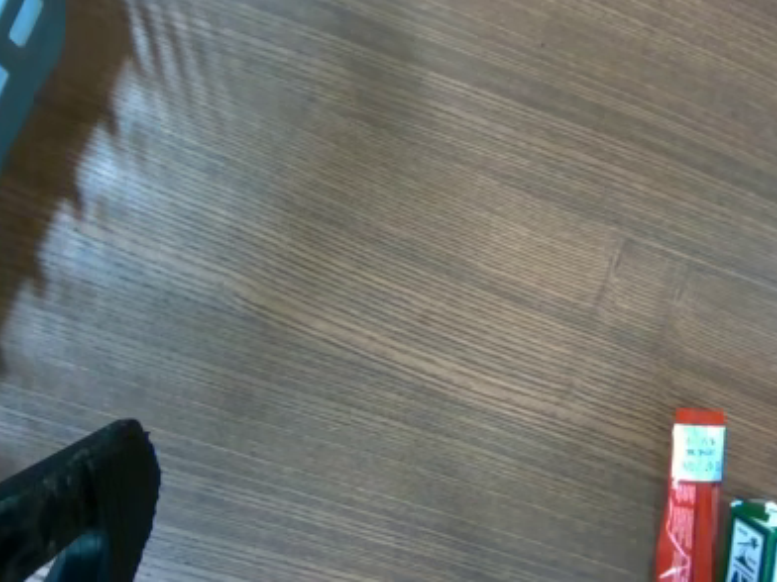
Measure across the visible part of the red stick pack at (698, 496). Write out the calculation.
Real size ~ 2.5 cm
Edge pixels: (669, 494), (719, 499)
Size in pixels = sqrt((719 - 669)**2 + (499 - 494)**2) = 50 px
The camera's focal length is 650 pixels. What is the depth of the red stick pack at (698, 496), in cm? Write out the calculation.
Distance from the camera = focal length * real size / size in pixels = 650 * 2.5 / 50 = 32.5 cm
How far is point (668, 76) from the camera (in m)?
0.337
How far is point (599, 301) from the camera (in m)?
0.314
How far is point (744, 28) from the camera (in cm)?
34.9
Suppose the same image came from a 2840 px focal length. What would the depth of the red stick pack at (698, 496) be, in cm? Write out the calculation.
Distance from the camera = focal length * real size / size in pixels = 2840 * 2.5 / 50 = 142.0 cm
